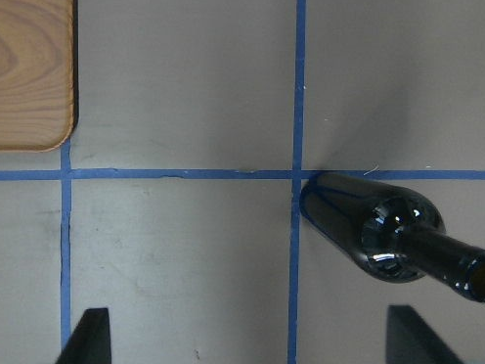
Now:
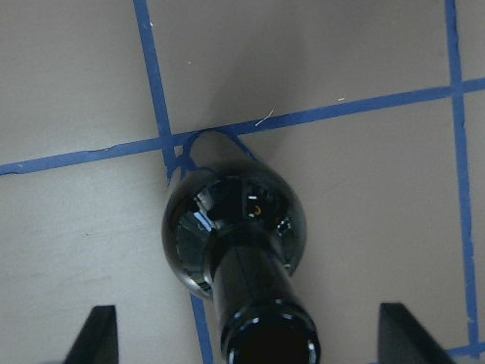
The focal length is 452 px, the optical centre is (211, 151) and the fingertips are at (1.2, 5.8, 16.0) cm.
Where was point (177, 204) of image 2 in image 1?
[361, 213]
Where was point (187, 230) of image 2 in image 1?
[370, 228]
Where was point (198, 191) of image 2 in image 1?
[374, 206]
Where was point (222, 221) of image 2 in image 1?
[399, 223]
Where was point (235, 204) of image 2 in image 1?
[405, 213]
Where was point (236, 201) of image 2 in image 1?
[405, 211]
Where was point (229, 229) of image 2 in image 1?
[407, 227]
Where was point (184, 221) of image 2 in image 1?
[367, 224]
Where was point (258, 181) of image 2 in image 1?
[416, 199]
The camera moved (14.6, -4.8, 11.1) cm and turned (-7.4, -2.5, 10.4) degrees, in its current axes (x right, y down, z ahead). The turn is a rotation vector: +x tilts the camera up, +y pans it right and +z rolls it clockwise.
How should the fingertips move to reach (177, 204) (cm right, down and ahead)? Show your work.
In image 1: (361, 213)
Lens distortion: small
Without the rotation = (361, 213) rotated by (7.4, 2.5, -10.4) degrees = (386, 125)
Disparity in x = 386 - 177 = 209 px
Pixels from centre = 386 - 211 = 175 px
Depth = (focal length * move right - pixels from centre * move ahead) / disparity = (452 * 14.6 - 175 * 11.1) / 209 = (6599.2 - 1942.5) / 209 = 4656.7 / 209 = 22.3 cm
Right of the camera = (x - centre x) * depth / focal length = (177 - 211) * 22.3 / 452 = -1.7 cm
Down from the camera = (y - centre y) * depth / focal length = (204 - 151) * 22.3 / 452 = 2.6 cm
From the fingertips = (right, down, depth) - fingertips = (-1.7, 2.6, 22.3) - (1.2, 5.8, 16.0) = (-2.9, -3.2, 6.3) cm
If I closed now, would that point be between the fingertips? no
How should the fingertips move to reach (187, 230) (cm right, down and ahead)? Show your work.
In image 1: (370, 228)
Lens distortion: small
Without the rotation = (370, 228) rotated by (7.4, 2.5, -10.4) degrees = (397, 138)
Disparity in x = 397 - 187 = 210 px
Pixels from centre = 397 - 211 = 186 px
Depth = (focal length * move right - pixels from centre * move ahead) / disparity = (452 * 14.6 - 186 * 11.1) / 210 = (6599.2 - 2064.6) / 210 = 4534.6 / 210 = 21.6 cm
Right of the camera = (x - centre x) * depth / focal length = (187 - 211) * 21.6 / 452 = -1.1 cm
Down from the camera = (y - centre y) * depth / focal length = (230 - 151) * 21.6 / 452 = 3.8 cm
From the fingertips = (right, down, depth) - fingertips = (-1.1, 3.8, 21.6) - (1.2, 5.8, 16.0) = (-2.3, -2.0, 5.6) cm
If I closed now, would that point be between the fingertips? no
